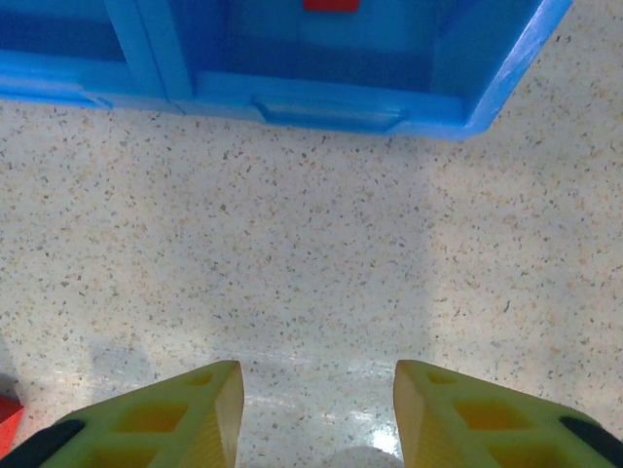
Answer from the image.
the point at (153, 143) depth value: 23.1 cm
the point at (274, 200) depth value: 23.5 cm
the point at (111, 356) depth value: 23.9 cm
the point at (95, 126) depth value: 22.9 cm
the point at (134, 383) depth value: 24.1 cm
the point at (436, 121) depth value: 18.0 cm
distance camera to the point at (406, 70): 22.8 cm
